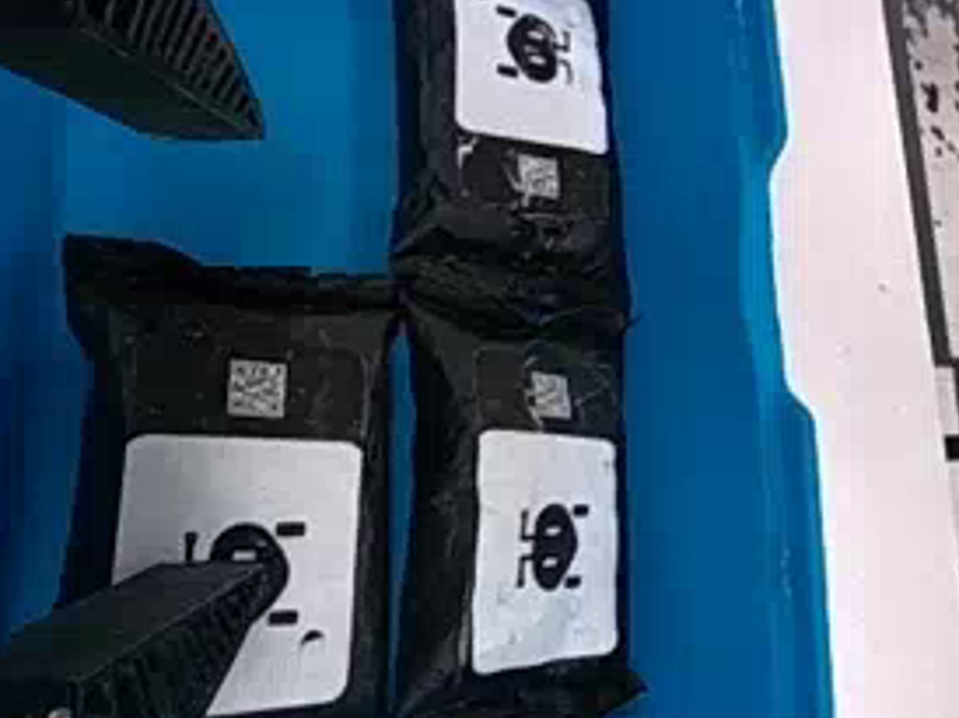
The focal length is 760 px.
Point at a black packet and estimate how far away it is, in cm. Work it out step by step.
Location: (236, 411)
Opposite edges: (79, 489), (387, 497)
Size in pixels = sqrt((387 - 79)^2 + (497 - 489)^2) = 308 px
Actual size ≈ 7.4 cm
Depth = focal length * actual size / size in pixels = 760 * 7.4 / 308 = 18.3 cm
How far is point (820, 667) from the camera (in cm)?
21.2
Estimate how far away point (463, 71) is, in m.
0.24
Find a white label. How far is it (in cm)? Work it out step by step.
Location: (547, 474)
Opposite edges: (546, 436), (546, 660)
Size in pixels = 660 - 436 = 224 px
Actual size ≈ 6.5 cm
Depth = focal length * actual size / size in pixels = 760 * 6.5 / 224 = 22.1 cm
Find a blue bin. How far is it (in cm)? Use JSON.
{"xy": [29, 169], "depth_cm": 19.3}
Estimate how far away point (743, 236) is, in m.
0.24
